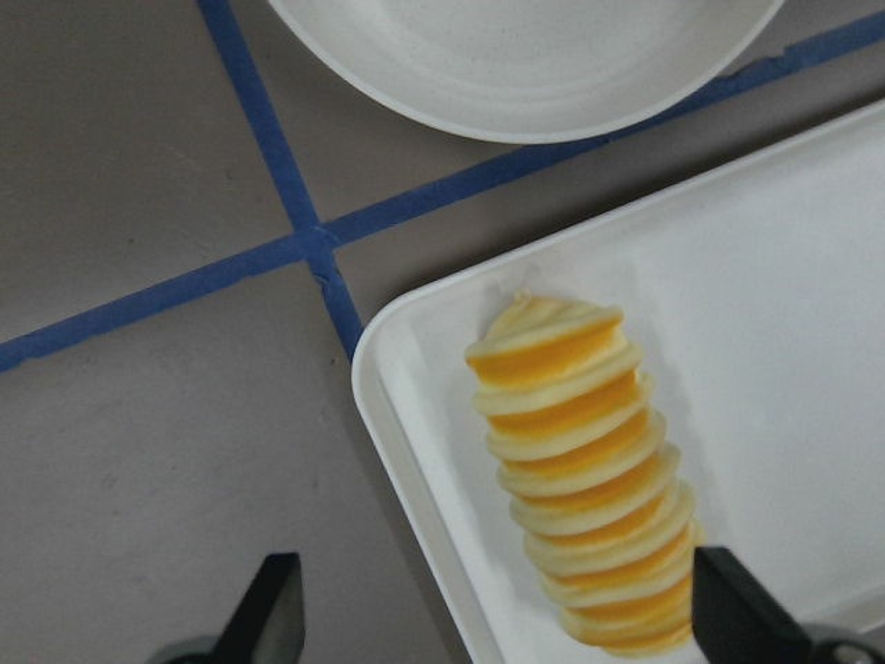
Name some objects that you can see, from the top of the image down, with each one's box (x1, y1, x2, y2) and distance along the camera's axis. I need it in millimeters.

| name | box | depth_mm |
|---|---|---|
| white round plate | [270, 0, 783, 142] | 226 |
| white rectangular tray | [353, 104, 885, 664] | 257 |
| yellow spiral bread | [466, 293, 700, 657] | 221 |

